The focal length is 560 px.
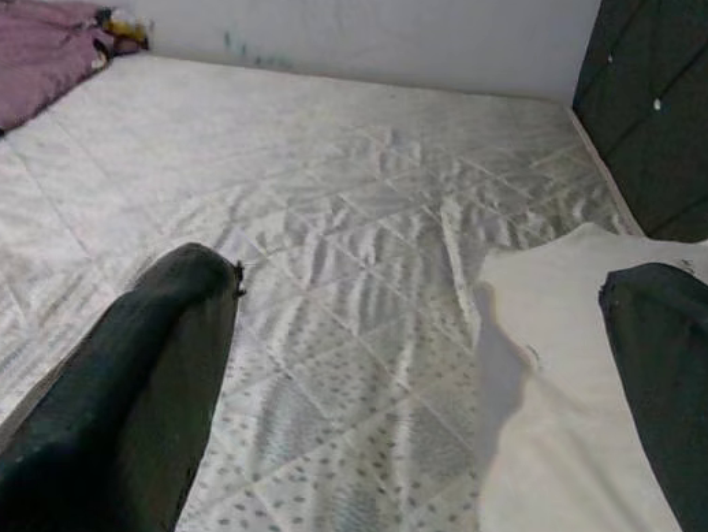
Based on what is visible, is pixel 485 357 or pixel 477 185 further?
pixel 477 185

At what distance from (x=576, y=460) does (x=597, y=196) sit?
69.8 cm

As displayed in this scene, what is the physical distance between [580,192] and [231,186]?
604 mm

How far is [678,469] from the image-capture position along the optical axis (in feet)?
0.262

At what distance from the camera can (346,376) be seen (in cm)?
61.4

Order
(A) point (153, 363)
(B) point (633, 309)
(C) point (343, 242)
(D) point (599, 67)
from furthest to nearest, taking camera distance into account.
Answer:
(D) point (599, 67)
(C) point (343, 242)
(B) point (633, 309)
(A) point (153, 363)

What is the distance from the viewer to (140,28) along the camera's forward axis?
1.365 m

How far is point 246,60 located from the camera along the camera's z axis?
1.388 metres

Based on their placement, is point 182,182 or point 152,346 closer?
point 152,346

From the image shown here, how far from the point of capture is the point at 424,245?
0.822m

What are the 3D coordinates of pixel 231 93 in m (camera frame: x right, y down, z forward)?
(-0.268, -0.379, 1.235)

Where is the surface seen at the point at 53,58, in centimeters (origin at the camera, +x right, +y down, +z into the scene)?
(-66.0, -45.8, 124.9)

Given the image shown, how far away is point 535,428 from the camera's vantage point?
0.420m

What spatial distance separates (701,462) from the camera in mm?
74

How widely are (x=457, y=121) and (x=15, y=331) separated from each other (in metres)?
0.898

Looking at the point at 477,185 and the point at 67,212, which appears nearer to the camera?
the point at 67,212

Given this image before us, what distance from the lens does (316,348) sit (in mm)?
646

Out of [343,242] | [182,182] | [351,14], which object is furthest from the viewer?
[351,14]

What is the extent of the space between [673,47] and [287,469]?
825 millimetres

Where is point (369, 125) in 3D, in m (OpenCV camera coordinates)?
(0.034, -0.288, 1.142)

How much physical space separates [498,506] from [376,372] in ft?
0.771

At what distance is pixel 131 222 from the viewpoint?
0.816 meters

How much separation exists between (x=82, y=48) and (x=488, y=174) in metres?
0.971
